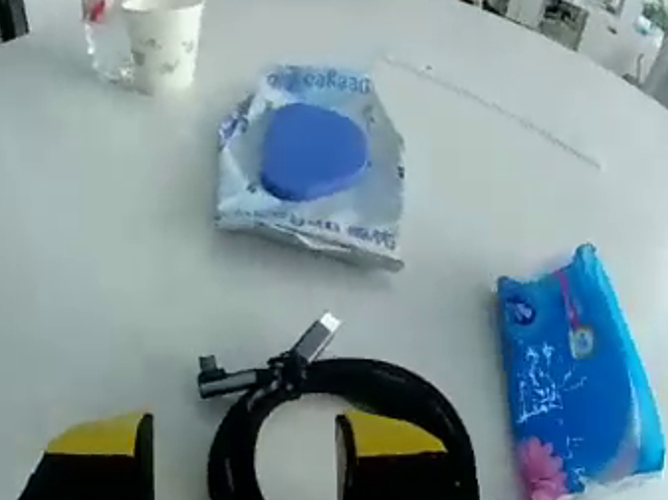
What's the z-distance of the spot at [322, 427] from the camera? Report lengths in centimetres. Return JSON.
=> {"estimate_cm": 17}
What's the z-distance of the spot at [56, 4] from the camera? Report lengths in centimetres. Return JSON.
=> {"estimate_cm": 140}
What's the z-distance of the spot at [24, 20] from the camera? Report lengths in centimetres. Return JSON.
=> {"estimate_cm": 130}
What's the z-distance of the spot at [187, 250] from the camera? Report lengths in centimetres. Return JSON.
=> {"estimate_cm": 22}
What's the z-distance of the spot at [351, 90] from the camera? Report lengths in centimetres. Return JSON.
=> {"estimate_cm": 34}
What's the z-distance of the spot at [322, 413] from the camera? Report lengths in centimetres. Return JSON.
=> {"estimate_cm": 17}
